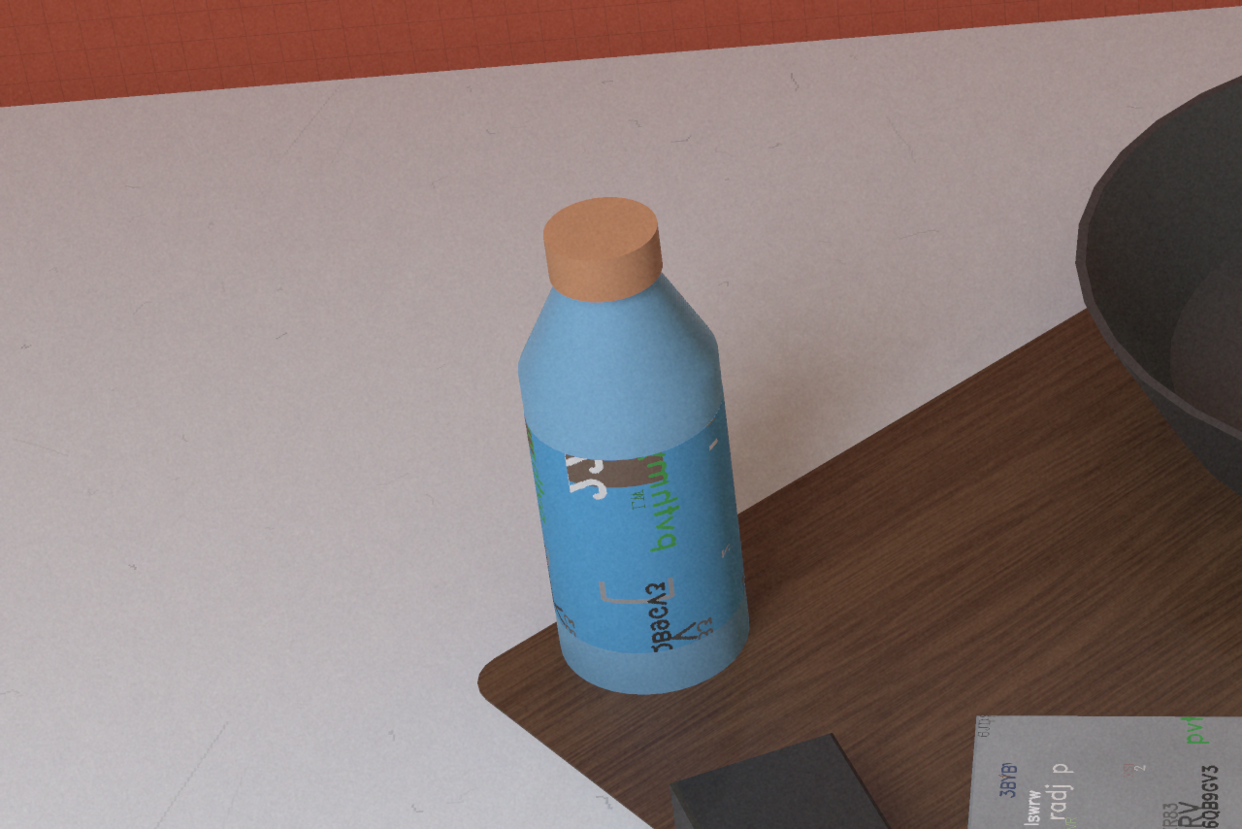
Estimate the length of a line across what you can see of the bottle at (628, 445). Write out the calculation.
True size ~ 5.3 cm
Opposite edges: (531, 459), (727, 431)
Apparent size = sqrt((727 - 531)**2 + (459 - 431)**2) = 198 px
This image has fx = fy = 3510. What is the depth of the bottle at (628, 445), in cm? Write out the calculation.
Distance = focal length * true size / apparent size = 3510 * 5.3 / 198 = 94.0 cm
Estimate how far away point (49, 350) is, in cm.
114.3
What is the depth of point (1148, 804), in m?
0.871
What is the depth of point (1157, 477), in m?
1.025
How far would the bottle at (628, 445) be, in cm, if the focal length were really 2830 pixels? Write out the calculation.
Distance = focal length * true size / apparent size = 2830 * 5.3 / 198 = 75.8 cm
